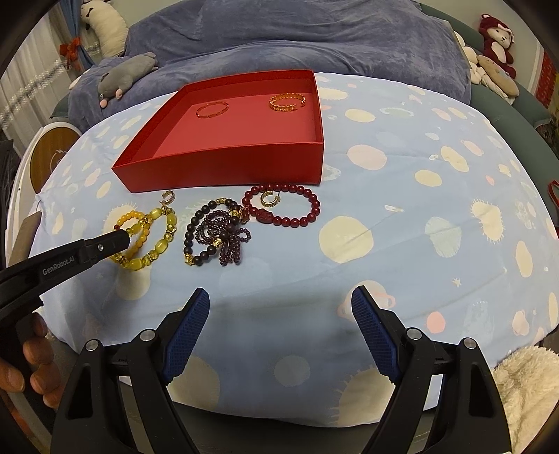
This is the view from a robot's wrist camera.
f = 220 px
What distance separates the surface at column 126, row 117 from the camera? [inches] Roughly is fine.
16in

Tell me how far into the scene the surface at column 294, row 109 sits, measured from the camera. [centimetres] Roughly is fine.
29cm

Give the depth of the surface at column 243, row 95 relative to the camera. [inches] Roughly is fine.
13in

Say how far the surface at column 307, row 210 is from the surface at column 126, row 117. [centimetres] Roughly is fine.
57cm

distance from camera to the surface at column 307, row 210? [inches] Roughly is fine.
8in

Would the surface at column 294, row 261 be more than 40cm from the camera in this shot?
no

